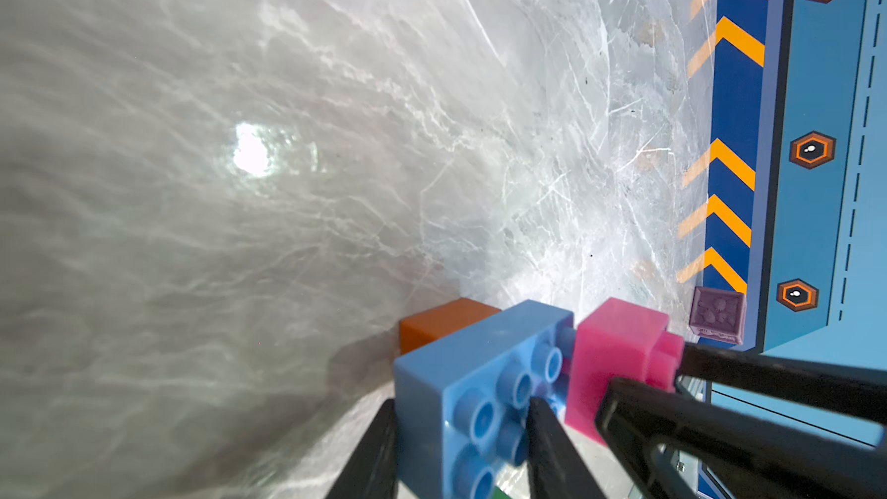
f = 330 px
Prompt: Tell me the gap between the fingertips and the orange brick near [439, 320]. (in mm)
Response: 28

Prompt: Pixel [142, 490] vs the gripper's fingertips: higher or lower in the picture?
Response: lower

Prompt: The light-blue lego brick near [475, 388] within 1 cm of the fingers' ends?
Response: no

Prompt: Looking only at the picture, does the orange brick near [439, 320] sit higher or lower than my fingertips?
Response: higher

